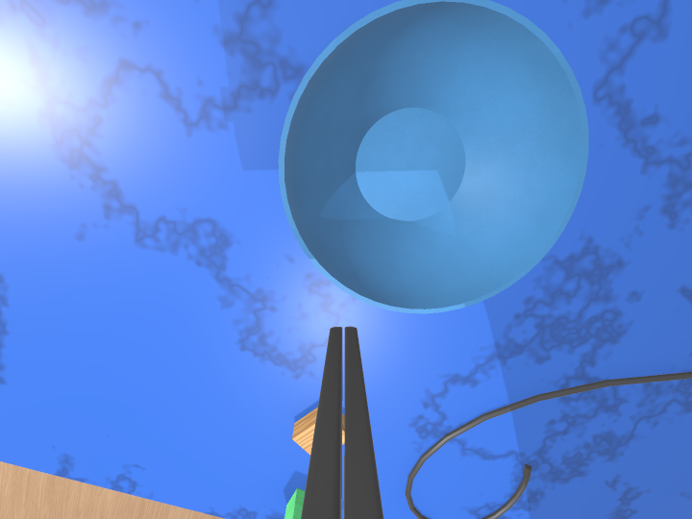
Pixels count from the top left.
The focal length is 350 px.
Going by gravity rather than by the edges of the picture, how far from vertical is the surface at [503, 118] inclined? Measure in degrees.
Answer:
37
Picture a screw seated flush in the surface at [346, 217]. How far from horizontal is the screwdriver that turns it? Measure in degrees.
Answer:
39
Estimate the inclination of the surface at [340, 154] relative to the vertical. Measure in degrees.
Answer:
41
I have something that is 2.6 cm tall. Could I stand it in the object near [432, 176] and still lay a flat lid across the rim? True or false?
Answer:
True.
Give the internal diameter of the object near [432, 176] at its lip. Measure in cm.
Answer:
12.6
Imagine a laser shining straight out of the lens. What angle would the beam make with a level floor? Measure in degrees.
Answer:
71
